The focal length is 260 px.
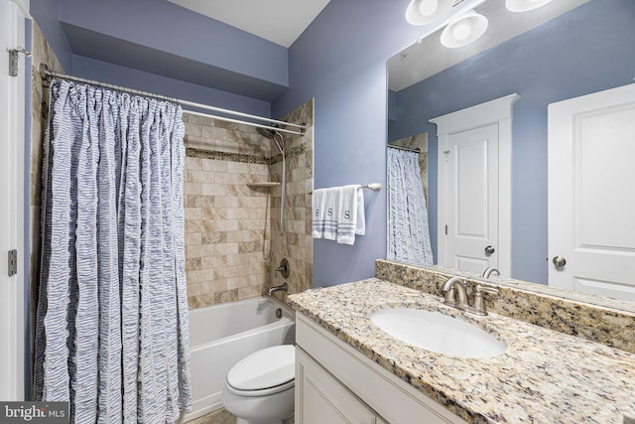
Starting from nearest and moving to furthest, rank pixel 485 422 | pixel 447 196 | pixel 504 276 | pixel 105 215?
pixel 485 422
pixel 504 276
pixel 447 196
pixel 105 215

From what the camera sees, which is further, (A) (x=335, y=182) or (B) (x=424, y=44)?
(A) (x=335, y=182)

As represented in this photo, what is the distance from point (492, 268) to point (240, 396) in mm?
1247

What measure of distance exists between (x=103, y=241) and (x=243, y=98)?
1.72m

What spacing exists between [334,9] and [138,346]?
7.66ft

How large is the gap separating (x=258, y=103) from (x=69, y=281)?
202 centimetres

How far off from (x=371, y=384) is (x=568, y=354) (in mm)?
485

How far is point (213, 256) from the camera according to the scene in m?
2.29

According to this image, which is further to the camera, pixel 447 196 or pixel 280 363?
pixel 280 363

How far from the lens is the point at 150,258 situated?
143 cm

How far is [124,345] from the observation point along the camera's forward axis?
134 cm

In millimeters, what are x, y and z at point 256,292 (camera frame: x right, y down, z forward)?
(-595, 783, 2520)

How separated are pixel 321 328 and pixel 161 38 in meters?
2.06

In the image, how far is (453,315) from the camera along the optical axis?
91 cm

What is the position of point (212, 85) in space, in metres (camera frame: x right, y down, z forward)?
(-0.91, -1.09, 2.24)

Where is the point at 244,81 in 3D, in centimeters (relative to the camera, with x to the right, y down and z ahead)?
(-61, -109, 216)

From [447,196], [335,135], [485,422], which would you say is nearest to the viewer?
[485,422]

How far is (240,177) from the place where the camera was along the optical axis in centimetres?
243

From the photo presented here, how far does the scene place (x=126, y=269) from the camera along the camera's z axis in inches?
53.2

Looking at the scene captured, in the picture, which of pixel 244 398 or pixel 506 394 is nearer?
pixel 506 394

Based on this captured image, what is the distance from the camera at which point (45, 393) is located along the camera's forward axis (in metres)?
1.12

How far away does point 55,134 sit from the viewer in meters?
1.21

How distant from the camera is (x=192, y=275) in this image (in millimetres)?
2186
